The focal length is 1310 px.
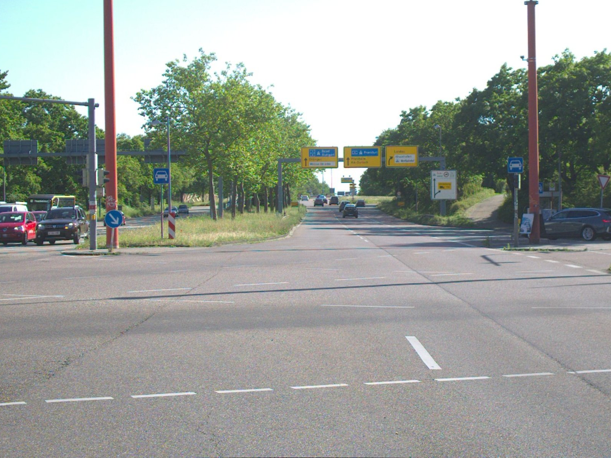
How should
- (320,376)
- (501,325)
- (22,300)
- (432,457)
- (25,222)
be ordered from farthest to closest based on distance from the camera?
(25,222) > (22,300) > (501,325) > (320,376) > (432,457)

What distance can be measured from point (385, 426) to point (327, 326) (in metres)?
7.60

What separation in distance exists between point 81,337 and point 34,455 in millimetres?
7161

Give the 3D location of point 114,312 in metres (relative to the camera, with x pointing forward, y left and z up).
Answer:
(18.81, 2.74, -1.20)

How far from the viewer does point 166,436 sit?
9.11 meters

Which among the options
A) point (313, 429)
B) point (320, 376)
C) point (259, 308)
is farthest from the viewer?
point (259, 308)

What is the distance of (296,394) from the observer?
11.0 meters

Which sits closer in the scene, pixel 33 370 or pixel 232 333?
pixel 33 370

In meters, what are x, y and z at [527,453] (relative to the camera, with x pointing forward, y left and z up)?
(8.40, -1.43, -1.43)

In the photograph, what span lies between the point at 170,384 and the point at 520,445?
3.92m

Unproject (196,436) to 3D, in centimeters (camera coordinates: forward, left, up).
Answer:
(910, 76, -143)

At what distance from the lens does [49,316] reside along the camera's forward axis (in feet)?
60.1

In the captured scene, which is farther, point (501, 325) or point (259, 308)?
point (259, 308)

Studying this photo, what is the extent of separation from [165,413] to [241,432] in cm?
98

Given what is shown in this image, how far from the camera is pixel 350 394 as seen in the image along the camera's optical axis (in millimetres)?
11044

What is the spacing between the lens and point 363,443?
8790 mm

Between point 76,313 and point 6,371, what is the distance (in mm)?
6467

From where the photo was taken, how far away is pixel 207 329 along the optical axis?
648 inches

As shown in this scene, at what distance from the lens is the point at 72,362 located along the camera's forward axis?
42.8 feet

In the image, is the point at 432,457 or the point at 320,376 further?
the point at 320,376

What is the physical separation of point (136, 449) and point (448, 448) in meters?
2.04

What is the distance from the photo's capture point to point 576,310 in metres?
19.6

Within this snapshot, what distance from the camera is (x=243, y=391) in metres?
11.2
